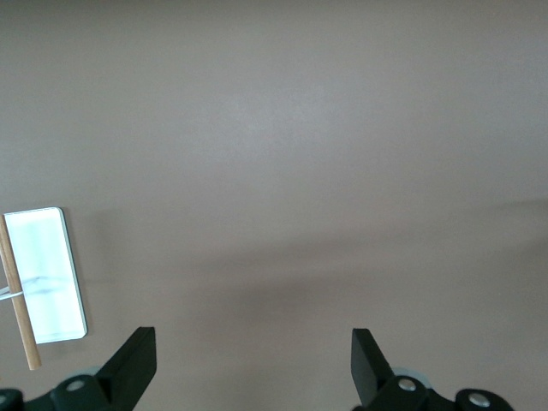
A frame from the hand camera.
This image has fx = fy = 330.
### Estimate depth: the spot at pixel x=404, y=168.
56.3 centimeters from the camera.

### From the camera, how far is the spot at pixel x=85, y=310?
Its depth is about 59.7 centimeters.

### How far is the spot at pixel x=85, y=310 located from the spot at pixel x=404, y=168?
Roughly 62.0 centimeters in a straight line.

### Nearer to camera: the spot at pixel x=482, y=396, or the spot at pixel x=129, y=254?
The closer one is the spot at pixel x=482, y=396.

### What's the range from the camera to the spot at pixel x=378, y=188?
About 56.8 centimeters from the camera.

### What's the camera's distance to the spot at pixel x=390, y=49?
Approximately 53.9 centimeters.

